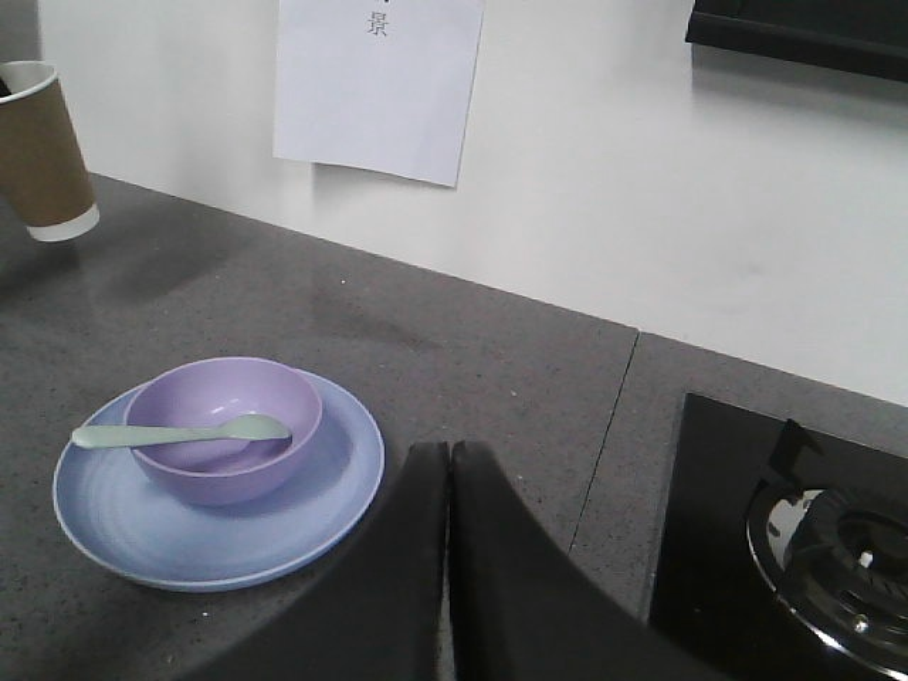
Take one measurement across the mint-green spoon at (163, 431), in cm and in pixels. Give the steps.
Real size ≈ 14.9 cm
Opposite edges: (71, 436), (284, 426)
Apparent size = √((284 - 71)² + (436 - 426)²) = 213 px
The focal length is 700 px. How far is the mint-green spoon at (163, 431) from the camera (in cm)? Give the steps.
Depth = focal length · real size / apparent size = 700 · 14.9 / 213 = 49.0 cm
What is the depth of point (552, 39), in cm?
67.8
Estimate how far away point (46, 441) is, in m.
0.53
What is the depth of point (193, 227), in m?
0.87
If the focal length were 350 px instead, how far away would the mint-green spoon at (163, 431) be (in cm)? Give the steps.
Depth = focal length · real size / apparent size = 350 · 14.9 / 213 = 24.5 cm
